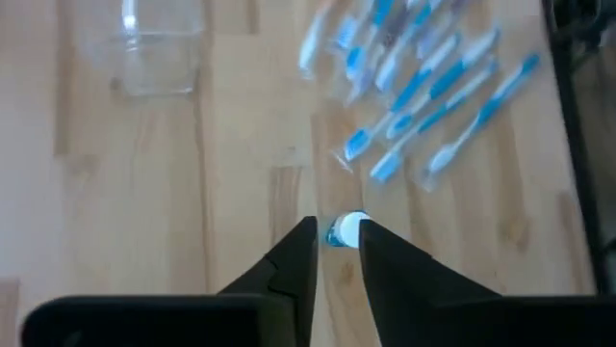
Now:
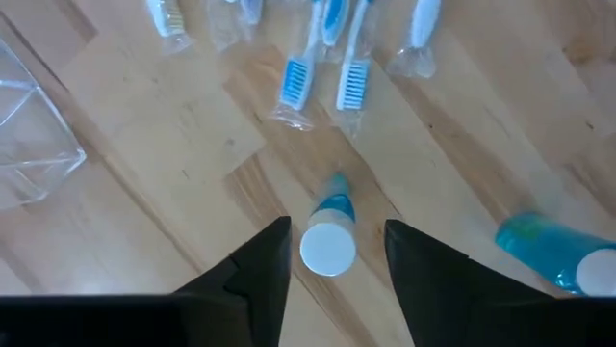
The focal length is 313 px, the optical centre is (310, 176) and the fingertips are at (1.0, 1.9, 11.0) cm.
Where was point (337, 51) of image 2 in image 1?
[389, 143]
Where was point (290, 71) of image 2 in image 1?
[359, 136]
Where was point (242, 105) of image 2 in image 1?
[314, 134]
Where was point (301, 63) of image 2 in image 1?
[367, 135]
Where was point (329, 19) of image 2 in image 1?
[397, 125]
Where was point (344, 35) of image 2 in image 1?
[397, 138]
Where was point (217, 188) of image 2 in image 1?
[262, 171]
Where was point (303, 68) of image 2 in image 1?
[366, 139]
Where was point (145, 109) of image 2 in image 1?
[255, 93]
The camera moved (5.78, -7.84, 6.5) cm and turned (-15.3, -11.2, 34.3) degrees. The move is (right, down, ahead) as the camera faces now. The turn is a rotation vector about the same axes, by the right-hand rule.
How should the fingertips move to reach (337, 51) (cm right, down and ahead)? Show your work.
Same point in image 1: (389, 143)
Lens distortion: small
Without the rotation = (389, 143) rotated by (15.3, 11.2, -34.3) degrees = (400, -13)
Shift in y = -13 - 51 = -64 px
Pixels from centre = -13 - 176 = -189 px
Depth = (focal length * move down - pixels from centre * move ahead) / shift = (313 * (-7.84) - (-189) * 6.5) / (-64) = (-2453.92 - (-1228.5)) / (-64) = -1225.42 / (-64) = 19.1 cm
Right of the camera = (x - centre x) * depth / focal length = (337 - 310) * 19.1 / 313 = 1.6 cm
Down from the camera = (y - centre y) * depth / focal length = (51 - 176) * 19.1 / 313 = -7.6 cm
Offset = (right, down, depth) - fingertips = (1.6, -7.6, 19.1) - (1.0, 1.9, 11.0) = (0.6, -9.5, 8.1) cm
Would the fingertips close on that exact spot? no
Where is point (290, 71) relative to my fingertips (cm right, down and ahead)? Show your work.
Same point in image 1: (359, 136)
Lens distortion: small
Without the rotation = (359, 136) rotated by (15.3, 11.2, -34.3) degrees = (366, 3)
Shift in x = 366 - 290 = 76 px
Pixels from centre = 366 - 310 = 56 px
Depth = (focal length * move right - pixels from centre * move ahead) / shift = (313 * 5.78 - 56 * 6.5) / 76 = (1809.14 - 364) / 76 = 1445.14 / 76 = 19.0 cm
Right of the camera = (x - centre x) * depth / focal length = (290 - 310) * 19.0 / 313 = -1.2 cm
Down from the camera = (y - centre y) * depth / focal length = (71 - 176) * 19.0 / 313 = -6.4 cm
Offset = (right, down, depth) - fingertips = (-1.2, -6.4, 19.0) - (1.0, 1.9, 11.0) = (-2.2, -8.3, 8.0) cm
Would the fingertips close on that exact spot? no
